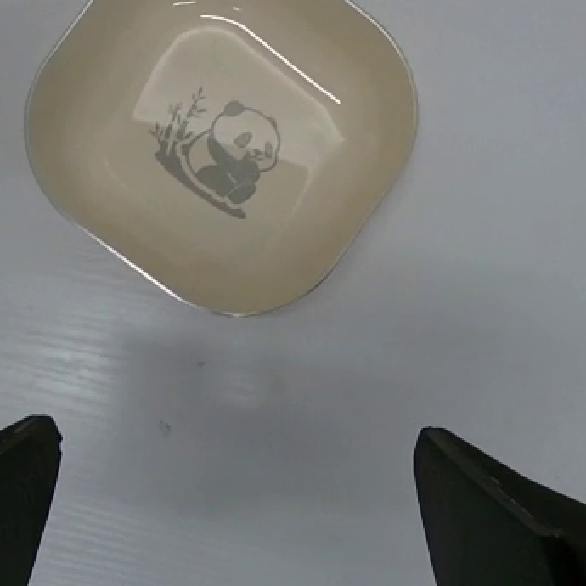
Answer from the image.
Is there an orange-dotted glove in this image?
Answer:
No
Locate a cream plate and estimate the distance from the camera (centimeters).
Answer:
column 221, row 126, 30.4 centimetres
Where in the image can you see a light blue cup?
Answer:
I can't tell, because I don't see any light blue cup.
